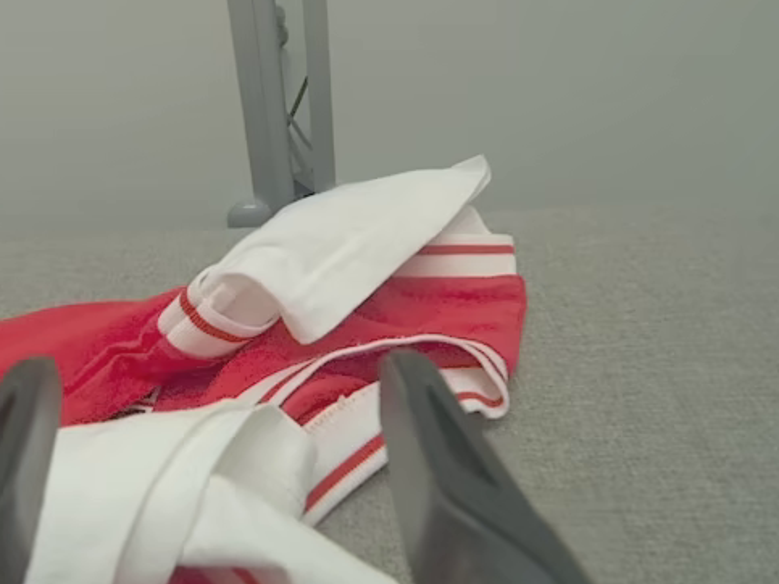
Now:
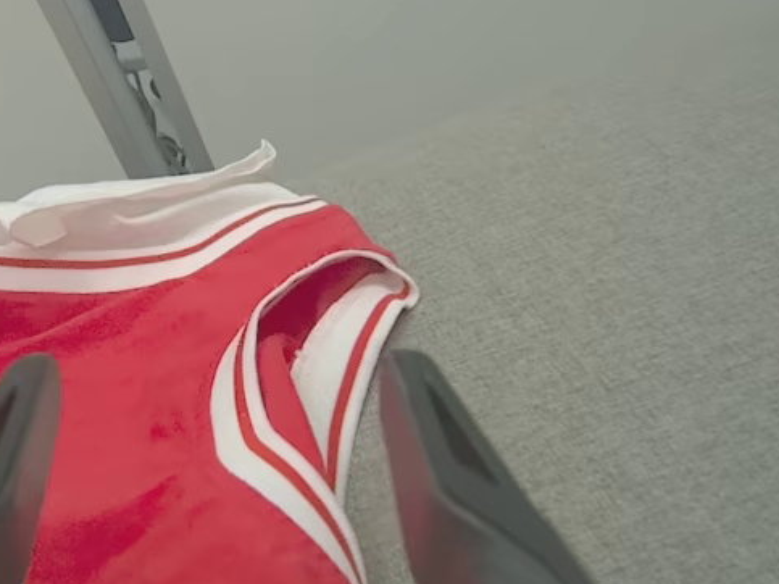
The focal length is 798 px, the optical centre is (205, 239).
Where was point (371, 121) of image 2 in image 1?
[508, 164]
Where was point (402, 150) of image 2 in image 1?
[594, 237]
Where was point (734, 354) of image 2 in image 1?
out of view
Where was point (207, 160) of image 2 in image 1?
[329, 151]
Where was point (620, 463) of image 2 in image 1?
out of view
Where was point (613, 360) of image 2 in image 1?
out of view
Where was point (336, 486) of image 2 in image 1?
out of view
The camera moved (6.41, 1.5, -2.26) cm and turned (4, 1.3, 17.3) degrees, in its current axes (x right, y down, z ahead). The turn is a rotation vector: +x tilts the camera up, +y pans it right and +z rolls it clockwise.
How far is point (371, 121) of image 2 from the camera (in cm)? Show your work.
Match in image 1: (508, 164)
Lens distortion: small
Corrected for the turn = (508, 164) rotated by (-4, -1.3, -17.3) degrees = (458, 137)
Shift in x = 458 − 371 = 87 px
Pixels from centre = 458 − 205 = 253 px
Depth = (focal length × move right − pixels from centre × move ahead) ÷ shift = (798 × 6.41 − 253 × (-2.26)) ÷ 87 = (5115.18 − (-571.78)) ÷ 87 = 5686.96 ÷ 87 = 65.4 cm
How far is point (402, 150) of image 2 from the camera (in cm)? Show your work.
Match in image 1: (594, 237)
Lens distortion: small
Corrected for the turn = (594, 237) rotated by (-4, -1.3, -17.3) degrees = (561, 180)
Shift in x = 561 − 402 = 159 px
Pixels from centre = 561 − 205 = 356 px
Depth = (focal length × move right − pixels from centre × move ahead) ÷ shift = (798 × 6.41 − 356 × (-2.26)) ÷ 159 = (5115.18 − (-804.56)) ÷ 159 = 5919.74 ÷ 159 = 37.2 cm
